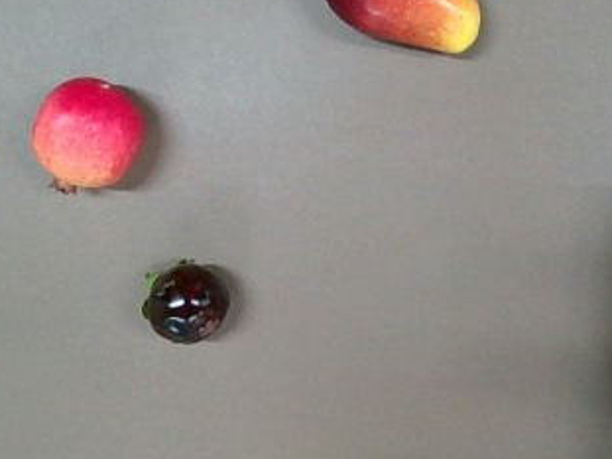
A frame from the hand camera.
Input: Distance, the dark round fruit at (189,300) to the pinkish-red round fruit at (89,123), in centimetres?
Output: 14.3 centimetres
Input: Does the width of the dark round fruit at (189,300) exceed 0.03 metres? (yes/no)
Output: yes
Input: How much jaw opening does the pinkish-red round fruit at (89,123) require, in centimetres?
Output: 7.6 centimetres
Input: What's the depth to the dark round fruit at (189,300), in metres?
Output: 0.561 metres
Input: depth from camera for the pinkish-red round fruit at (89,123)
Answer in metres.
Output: 0.524 metres
